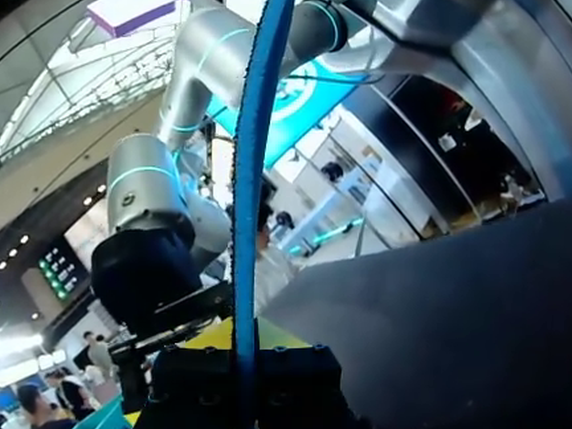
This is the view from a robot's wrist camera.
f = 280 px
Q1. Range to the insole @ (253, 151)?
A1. about 77 mm

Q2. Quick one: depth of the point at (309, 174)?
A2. about 4508 mm

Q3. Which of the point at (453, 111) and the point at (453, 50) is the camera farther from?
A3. the point at (453, 111)

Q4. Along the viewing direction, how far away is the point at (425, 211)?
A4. about 1916 mm

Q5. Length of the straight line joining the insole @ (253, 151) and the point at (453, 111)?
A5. about 2203 mm

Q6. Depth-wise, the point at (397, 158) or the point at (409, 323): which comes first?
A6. the point at (409, 323)

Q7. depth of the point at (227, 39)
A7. about 368 mm

